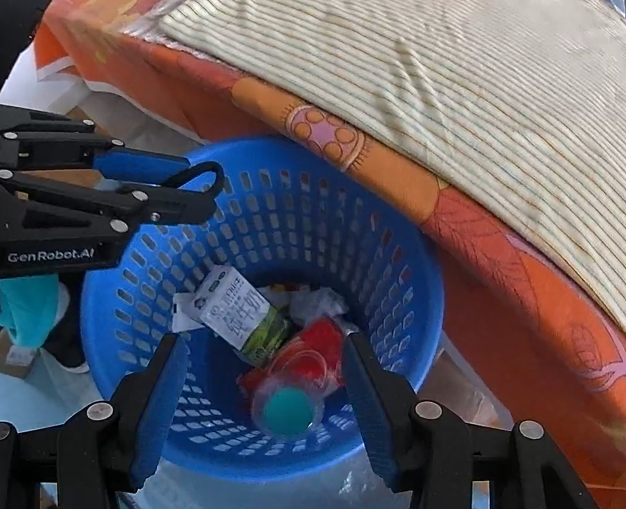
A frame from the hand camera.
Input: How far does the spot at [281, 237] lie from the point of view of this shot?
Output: 39.7 centimeters
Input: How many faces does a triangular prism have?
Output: A triangular prism has five faces.
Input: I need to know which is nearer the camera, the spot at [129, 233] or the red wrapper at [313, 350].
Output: the spot at [129, 233]
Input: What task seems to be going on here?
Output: Someone or something seems to be using grippers to put rubbish into a bin or take items out of it.
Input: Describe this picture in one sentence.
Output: Black robotic grippers are positioned around a plastic basket holding a few discarded-looking items, next to a surface covered with a patterned orange cloth and a striped cloth.
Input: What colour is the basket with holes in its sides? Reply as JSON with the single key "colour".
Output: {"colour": "blue"}
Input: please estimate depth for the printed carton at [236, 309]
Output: 35.5 centimeters
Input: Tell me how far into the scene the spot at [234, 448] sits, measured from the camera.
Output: 21.8 centimeters
